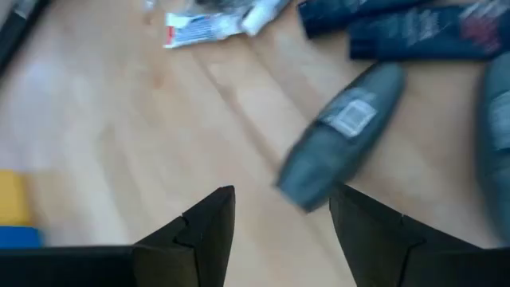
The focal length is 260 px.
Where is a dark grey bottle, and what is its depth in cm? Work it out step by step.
Location: (340, 135)
Endpoints: (292, 201), (397, 64)
Size in the image = √((397 - 292)² + (201 - 64)²) = 173 px
True size ≈ 11.3 cm
Depth = focal length × true size / size in the image = 260 × 11.3 / 173 = 17.0 cm
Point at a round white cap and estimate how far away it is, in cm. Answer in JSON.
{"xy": [260, 15], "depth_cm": 22.1}
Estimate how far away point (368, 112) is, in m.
0.16
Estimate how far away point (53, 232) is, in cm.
35.3
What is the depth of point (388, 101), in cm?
16.1
